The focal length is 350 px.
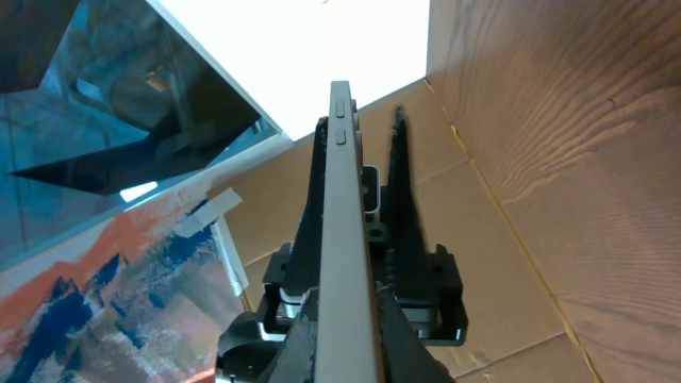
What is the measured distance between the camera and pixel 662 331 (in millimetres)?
374

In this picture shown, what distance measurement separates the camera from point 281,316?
0.533ft

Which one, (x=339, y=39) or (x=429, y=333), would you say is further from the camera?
(x=339, y=39)

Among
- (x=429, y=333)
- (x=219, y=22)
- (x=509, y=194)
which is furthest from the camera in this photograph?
(x=509, y=194)

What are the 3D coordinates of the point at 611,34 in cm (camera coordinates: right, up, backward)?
(21.2, 12.0, -26.5)

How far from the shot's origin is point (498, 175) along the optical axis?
635mm

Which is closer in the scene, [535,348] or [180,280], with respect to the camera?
[535,348]

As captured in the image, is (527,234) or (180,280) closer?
(527,234)

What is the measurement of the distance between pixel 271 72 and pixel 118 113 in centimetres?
26.7

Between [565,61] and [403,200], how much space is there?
294 mm

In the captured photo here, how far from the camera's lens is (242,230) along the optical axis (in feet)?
2.58

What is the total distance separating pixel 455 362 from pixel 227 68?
67.6 cm

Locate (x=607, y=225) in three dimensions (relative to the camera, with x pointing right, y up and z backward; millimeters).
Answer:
(302, -40, -382)

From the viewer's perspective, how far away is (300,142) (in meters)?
0.80

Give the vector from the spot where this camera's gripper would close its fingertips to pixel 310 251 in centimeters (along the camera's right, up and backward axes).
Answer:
(-1.1, 0.9, -5.0)

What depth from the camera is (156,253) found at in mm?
811

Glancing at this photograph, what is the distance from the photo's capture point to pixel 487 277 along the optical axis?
2.237 feet

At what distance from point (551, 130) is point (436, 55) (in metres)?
0.33

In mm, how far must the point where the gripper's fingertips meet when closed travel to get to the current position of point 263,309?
84

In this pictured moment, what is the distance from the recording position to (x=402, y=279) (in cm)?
14.0

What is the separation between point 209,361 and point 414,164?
61.2 centimetres

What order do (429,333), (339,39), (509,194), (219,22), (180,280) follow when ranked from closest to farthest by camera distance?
(429,333) < (219,22) < (339,39) < (509,194) < (180,280)

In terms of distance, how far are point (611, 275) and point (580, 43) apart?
0.29 metres

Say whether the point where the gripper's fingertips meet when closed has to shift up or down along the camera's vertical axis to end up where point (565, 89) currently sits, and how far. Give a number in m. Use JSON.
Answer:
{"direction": "up", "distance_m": 0.136}

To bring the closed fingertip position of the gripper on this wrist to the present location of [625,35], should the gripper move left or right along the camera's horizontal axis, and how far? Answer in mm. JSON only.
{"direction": "right", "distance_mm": 214}

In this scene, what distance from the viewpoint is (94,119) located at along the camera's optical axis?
1.867 feet

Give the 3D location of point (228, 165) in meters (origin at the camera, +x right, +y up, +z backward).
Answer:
(-0.261, 0.058, -0.828)
